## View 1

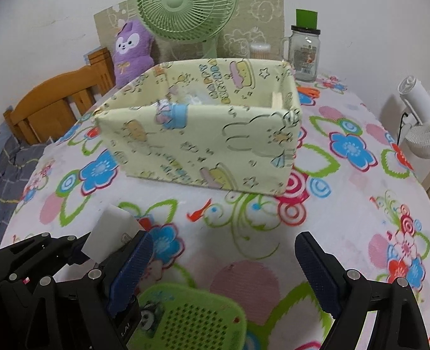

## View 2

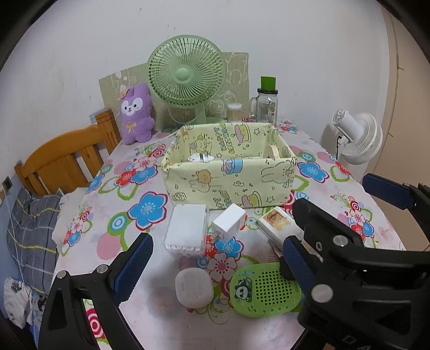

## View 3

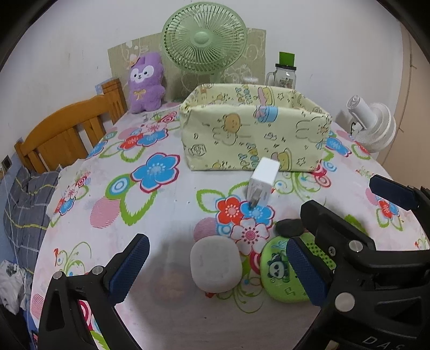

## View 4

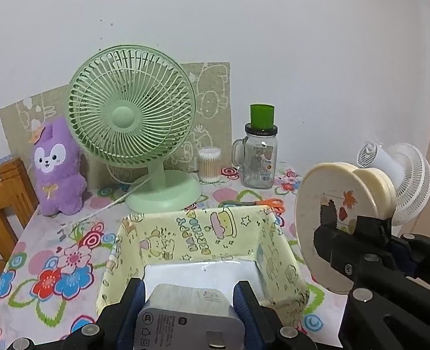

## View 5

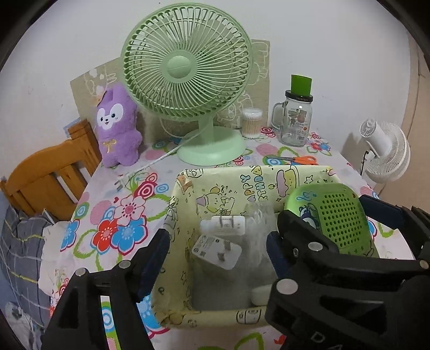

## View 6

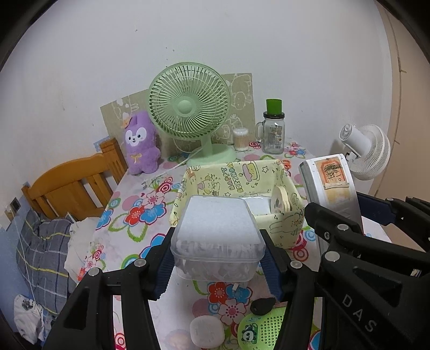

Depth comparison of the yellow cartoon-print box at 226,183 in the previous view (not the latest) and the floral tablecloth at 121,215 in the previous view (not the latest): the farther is the floral tablecloth.
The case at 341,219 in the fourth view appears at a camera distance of 11.6 centimetres.
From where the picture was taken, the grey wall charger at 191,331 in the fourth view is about 8.2 centimetres away.
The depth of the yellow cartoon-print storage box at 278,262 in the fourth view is 25.2 centimetres.
